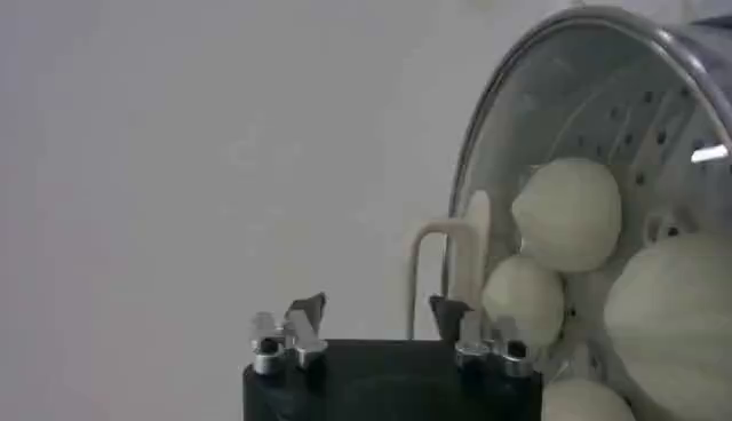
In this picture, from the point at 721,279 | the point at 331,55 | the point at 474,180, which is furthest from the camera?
the point at 331,55

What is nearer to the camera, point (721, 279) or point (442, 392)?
point (442, 392)

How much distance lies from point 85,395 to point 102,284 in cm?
15.1

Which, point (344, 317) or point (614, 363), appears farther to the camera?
point (344, 317)

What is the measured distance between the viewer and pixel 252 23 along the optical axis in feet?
1.628

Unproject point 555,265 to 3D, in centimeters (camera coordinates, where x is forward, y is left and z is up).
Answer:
(26.1, -13.3, -3.8)

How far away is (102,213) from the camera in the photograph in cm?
50.9

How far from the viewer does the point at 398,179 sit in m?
0.513

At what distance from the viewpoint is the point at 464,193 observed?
1.070 ft

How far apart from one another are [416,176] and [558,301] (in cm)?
27.6

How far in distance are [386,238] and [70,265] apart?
432mm

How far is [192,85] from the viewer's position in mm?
498

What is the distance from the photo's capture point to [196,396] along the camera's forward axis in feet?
1.674

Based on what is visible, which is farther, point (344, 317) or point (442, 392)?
point (344, 317)

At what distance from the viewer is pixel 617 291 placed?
0.166 meters

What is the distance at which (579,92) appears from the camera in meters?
0.248

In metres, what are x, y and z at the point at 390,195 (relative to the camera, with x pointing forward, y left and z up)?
(0.515, -0.037, 0.022)

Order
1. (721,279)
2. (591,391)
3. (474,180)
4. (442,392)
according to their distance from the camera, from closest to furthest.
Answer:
(442,392)
(721,279)
(591,391)
(474,180)

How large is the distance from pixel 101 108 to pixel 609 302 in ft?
1.970

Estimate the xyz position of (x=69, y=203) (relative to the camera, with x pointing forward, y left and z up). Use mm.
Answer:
(508, 400, 11)

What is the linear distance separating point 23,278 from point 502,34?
2.407 feet

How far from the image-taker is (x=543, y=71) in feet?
0.769

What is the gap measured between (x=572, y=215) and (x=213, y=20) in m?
0.489
